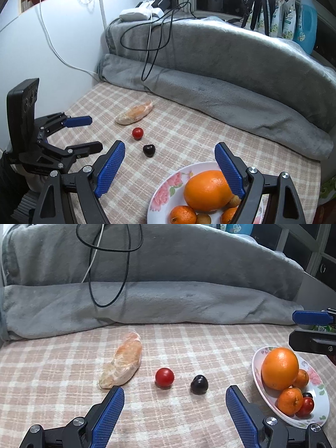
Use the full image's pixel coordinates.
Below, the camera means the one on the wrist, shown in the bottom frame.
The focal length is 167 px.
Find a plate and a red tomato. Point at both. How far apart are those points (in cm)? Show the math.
Plate: pixel (256, 372), depth ≈ 22.7 cm
Red tomato: pixel (164, 377), depth ≈ 20.7 cm
Offset in the image plane ≈ 13.6 cm
Depth offset = 22.7 - 20.7 = 2.0 cm
Straight-line distance = √(offset in the image plane² + depth offset²) = √(13.6² + 2.0²) = 13.7 cm
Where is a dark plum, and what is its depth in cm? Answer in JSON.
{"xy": [199, 384], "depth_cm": 21.0}
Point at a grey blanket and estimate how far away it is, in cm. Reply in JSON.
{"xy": [151, 277], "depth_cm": 30.9}
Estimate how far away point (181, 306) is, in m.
0.312
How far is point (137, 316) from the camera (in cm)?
29.4
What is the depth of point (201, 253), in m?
0.300
